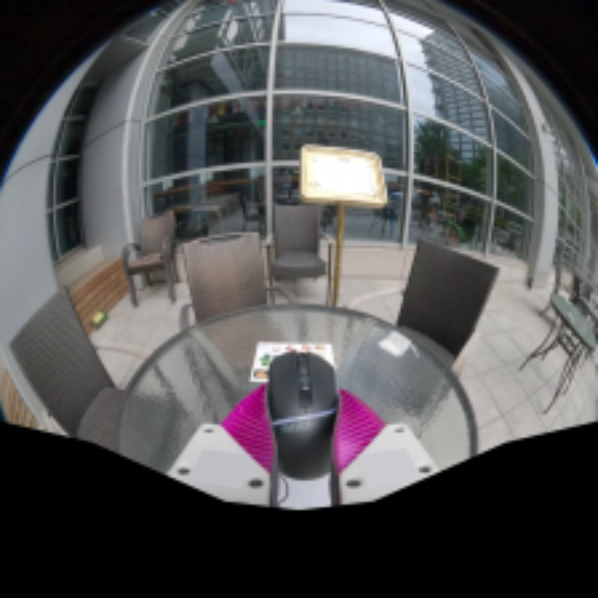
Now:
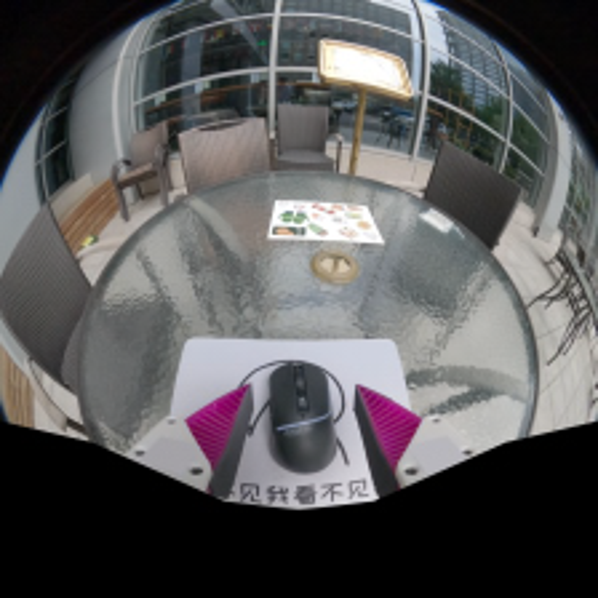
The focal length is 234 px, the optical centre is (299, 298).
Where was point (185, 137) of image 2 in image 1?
[188, 249]
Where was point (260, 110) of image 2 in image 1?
[259, 206]
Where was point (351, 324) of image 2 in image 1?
hidden
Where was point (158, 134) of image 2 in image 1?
[166, 225]
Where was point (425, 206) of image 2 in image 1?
[387, 331]
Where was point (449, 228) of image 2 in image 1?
[406, 349]
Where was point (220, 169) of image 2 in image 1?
[220, 282]
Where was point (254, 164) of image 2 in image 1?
[251, 277]
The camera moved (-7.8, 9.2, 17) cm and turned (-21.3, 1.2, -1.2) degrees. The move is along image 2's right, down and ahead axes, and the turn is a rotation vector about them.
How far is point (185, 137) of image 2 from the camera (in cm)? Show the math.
In image 1: (188, 249)
Lens distortion: too large to triangulate
Estimated depth ≈ 88.6 cm
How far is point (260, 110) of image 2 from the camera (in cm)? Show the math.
In image 1: (259, 206)
Lens distortion: too large to triangulate
Estimated depth ≈ 200.6 cm
